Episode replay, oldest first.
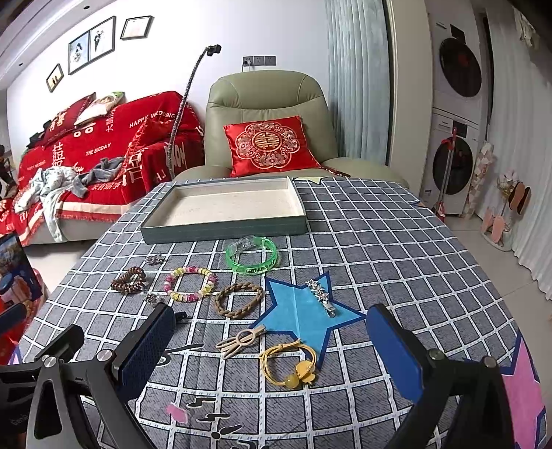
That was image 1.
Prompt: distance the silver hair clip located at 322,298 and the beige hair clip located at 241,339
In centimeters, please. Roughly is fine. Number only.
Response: 10

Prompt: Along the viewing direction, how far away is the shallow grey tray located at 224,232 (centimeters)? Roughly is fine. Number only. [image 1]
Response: 36

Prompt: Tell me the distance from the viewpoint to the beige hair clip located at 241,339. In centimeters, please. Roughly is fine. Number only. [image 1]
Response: 21

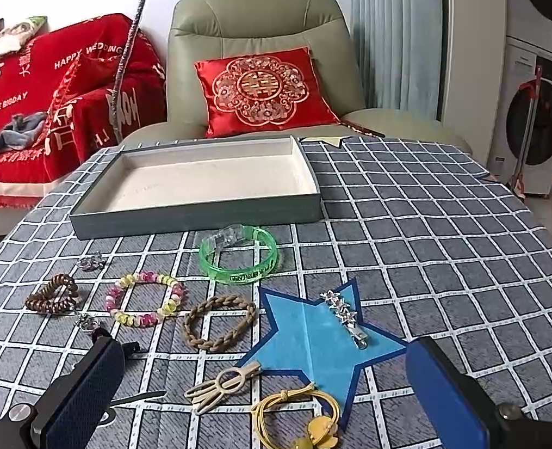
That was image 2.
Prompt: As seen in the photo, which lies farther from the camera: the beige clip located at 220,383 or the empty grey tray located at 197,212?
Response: empty grey tray

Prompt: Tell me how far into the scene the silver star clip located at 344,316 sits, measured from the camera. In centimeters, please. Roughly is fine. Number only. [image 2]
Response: 25

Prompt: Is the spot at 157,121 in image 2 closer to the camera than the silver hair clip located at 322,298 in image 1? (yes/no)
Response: no

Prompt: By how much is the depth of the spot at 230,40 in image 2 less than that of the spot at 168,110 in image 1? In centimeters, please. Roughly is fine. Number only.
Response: 22

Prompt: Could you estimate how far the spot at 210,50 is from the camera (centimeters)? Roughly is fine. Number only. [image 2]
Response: 115

